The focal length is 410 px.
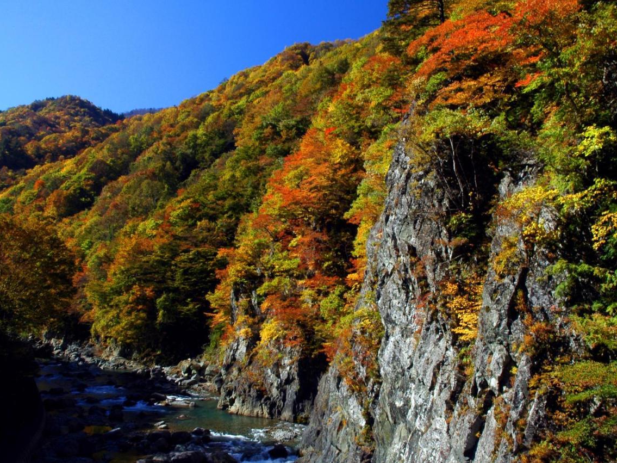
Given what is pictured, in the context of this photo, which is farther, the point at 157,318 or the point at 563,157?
the point at 157,318

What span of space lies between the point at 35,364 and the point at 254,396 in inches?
498

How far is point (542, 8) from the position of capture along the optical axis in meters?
10.9

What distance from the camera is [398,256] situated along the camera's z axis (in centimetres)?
1480

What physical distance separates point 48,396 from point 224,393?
13070mm

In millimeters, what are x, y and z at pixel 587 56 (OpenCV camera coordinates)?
(6657, -4178, 9709)

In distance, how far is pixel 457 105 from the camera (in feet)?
52.3

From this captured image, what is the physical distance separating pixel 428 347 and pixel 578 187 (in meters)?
6.03

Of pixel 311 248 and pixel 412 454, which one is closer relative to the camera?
pixel 412 454

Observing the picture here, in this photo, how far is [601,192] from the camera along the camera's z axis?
8.95 m

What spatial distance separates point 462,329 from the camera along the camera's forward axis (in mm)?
11219

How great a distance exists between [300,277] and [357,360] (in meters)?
10.5

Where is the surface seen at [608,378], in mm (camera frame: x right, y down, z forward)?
(5241, 2578, 7114)

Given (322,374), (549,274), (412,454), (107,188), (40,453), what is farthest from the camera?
(107,188)

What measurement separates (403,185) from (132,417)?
76.3 feet

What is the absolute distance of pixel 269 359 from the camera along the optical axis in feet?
85.8

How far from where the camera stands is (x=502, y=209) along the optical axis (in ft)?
36.2

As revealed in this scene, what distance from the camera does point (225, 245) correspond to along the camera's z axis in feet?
145

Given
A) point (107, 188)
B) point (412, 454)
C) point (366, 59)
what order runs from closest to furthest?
point (412, 454) → point (366, 59) → point (107, 188)

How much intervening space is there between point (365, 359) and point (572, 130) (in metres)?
11.0

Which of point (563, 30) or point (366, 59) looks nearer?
point (563, 30)

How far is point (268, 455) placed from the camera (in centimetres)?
1994

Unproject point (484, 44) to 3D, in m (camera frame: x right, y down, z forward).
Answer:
(6.72, -7.13, 15.55)
